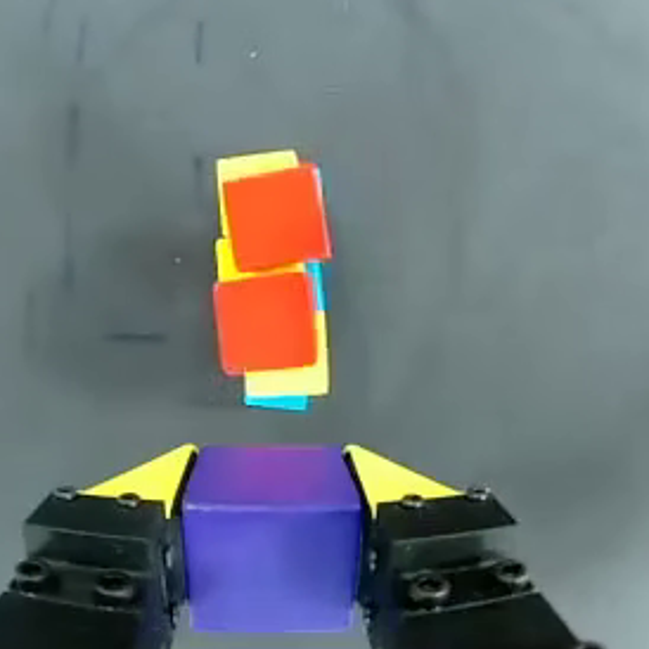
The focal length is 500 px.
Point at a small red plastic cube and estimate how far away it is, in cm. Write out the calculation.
Position in the image: (264, 313)
Edges: (218, 330), (314, 316)
Apparent span = sqrt((314 - 218)^2 + (330 - 316)^2) = 97 px
True span ≈ 3.1 cm
Depth = focal length * true span / apparent span = 500 * 3.1 / 97 = 16.0 cm
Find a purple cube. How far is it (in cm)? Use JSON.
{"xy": [271, 512], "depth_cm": 7.7}
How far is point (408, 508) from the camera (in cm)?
7.6
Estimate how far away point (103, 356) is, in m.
0.286
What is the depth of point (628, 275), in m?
0.246
